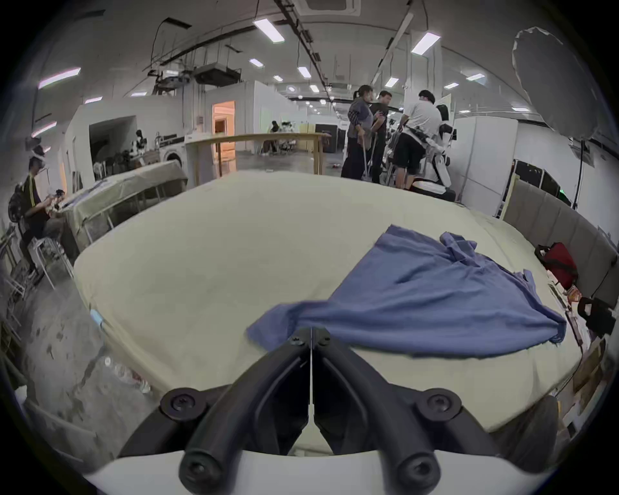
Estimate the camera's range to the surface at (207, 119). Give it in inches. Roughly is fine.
Its depth is about 213 in.
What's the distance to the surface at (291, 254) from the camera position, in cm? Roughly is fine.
Estimated at 35 cm.
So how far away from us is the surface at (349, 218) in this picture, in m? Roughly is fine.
I'd say 0.52 m.
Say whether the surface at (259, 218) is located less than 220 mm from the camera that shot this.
No.
